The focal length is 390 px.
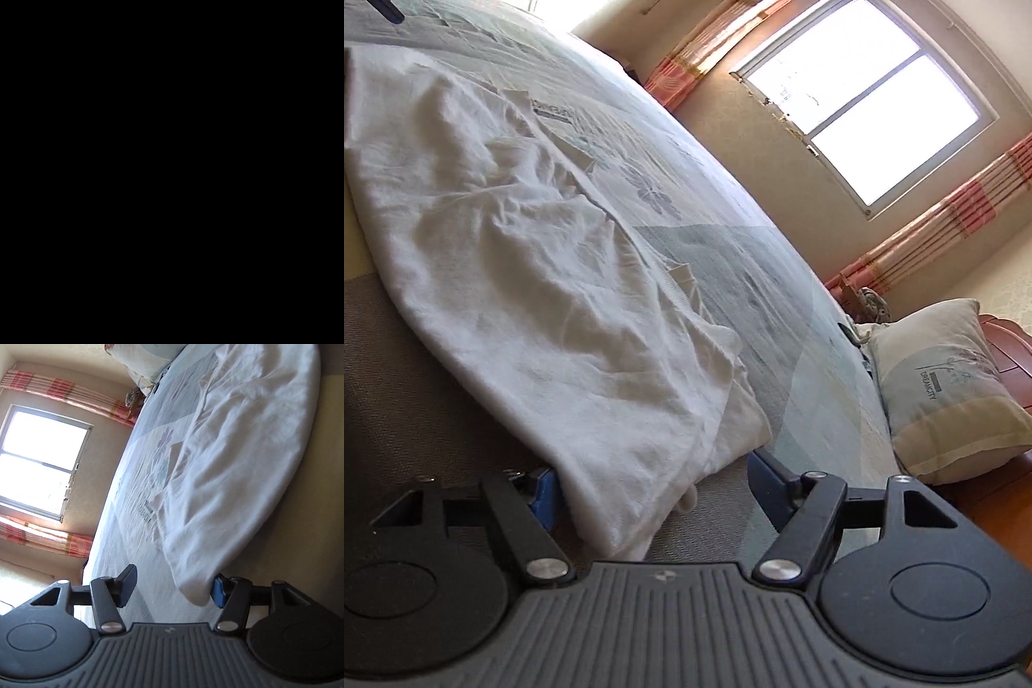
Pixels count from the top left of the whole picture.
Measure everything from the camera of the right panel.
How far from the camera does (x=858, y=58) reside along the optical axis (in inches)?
80.12

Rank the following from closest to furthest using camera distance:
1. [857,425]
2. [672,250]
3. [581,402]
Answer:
[581,402] < [672,250] < [857,425]

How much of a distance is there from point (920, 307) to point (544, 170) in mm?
2629

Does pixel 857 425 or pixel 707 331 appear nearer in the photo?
pixel 707 331

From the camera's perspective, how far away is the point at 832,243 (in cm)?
241.0

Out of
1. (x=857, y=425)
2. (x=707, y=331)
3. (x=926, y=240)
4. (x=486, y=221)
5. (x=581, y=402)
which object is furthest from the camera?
(x=926, y=240)

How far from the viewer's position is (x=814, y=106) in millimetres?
2258

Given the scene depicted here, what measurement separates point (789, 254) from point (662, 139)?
618 mm

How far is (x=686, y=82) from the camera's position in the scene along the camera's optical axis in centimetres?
222.3

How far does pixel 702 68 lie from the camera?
7.193ft

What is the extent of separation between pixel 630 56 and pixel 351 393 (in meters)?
3.11

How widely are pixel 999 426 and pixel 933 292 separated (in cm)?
199.2

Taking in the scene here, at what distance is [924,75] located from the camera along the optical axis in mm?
1899

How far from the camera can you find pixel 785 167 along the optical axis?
2.37 meters

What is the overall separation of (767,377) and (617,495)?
28.4 centimetres

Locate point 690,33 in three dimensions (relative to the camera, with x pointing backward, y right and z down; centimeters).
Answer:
(-211.3, 5.8, -216.0)

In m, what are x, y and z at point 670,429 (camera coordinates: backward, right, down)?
(-0.199, -0.008, 0.044)

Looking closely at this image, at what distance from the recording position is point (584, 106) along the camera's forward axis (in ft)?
1.78

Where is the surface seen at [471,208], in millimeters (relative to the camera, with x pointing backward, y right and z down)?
(-190, -120, -78)

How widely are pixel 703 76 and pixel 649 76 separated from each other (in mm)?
392

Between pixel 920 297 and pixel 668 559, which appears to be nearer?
pixel 668 559

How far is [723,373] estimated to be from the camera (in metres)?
0.29

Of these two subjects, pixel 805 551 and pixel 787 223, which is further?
pixel 787 223
